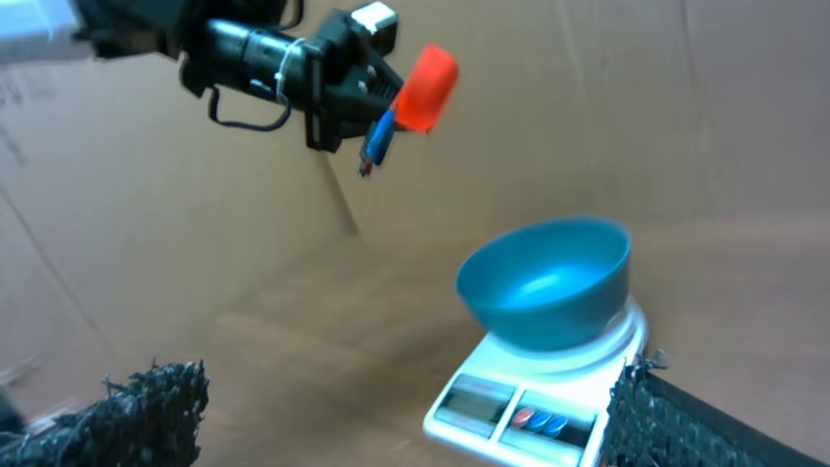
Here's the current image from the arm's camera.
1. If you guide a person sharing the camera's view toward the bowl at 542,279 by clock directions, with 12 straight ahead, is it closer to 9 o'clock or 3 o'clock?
3 o'clock
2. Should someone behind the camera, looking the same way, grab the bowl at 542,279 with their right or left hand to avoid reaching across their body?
right
